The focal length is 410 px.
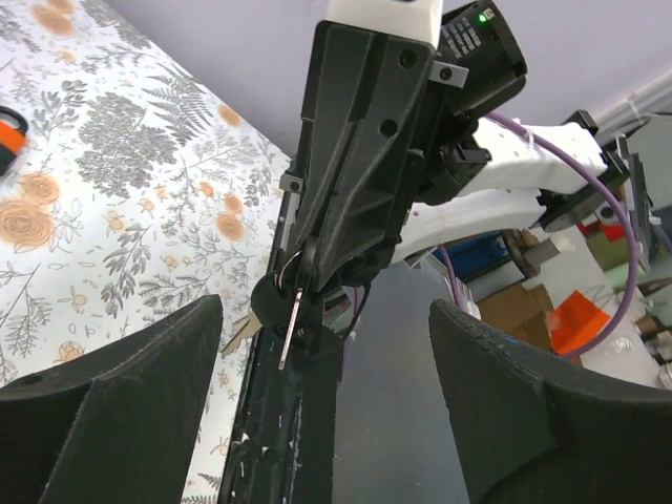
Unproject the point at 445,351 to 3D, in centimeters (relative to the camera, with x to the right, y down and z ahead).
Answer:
(3.6, 2.9, 12.7)

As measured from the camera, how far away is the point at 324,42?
0.201 meters

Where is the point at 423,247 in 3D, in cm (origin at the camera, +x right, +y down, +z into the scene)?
(11.4, -1.0, 48.9)

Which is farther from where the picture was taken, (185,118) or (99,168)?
(185,118)

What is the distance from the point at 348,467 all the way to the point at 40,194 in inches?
16.21

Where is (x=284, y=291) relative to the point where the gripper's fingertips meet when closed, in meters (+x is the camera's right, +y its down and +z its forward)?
(-0.017, -0.003, 0.025)

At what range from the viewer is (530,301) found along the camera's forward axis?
217.3 cm

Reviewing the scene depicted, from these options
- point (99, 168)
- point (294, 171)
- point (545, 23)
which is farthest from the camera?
point (545, 23)

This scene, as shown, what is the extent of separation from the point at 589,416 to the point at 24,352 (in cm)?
34.7

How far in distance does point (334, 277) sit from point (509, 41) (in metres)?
0.302

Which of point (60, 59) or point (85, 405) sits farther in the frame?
point (60, 59)

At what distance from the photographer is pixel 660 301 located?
6.941ft

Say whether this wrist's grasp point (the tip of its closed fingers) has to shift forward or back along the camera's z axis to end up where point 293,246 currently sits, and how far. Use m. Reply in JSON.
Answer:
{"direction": "forward", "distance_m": 0.022}

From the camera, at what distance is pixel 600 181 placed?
42.6cm

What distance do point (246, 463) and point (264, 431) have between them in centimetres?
3.7

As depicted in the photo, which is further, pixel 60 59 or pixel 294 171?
pixel 60 59

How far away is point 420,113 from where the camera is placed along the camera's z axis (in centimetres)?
21.8

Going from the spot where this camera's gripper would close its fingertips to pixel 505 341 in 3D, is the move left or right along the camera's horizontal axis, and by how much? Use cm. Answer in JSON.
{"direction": "right", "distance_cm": 4.5}

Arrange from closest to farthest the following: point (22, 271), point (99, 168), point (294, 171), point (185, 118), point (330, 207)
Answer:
point (330, 207) < point (294, 171) < point (22, 271) < point (99, 168) < point (185, 118)

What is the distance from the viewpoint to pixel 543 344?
6.361 feet

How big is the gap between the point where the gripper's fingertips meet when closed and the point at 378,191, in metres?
0.091

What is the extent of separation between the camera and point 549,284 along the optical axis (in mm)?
2468

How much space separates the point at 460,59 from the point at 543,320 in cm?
206.8

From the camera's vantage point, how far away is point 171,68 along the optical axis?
582mm

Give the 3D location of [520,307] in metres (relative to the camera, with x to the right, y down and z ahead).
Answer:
(1.036, 0.276, 2.207)

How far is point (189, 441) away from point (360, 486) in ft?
1.333

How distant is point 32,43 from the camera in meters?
0.426
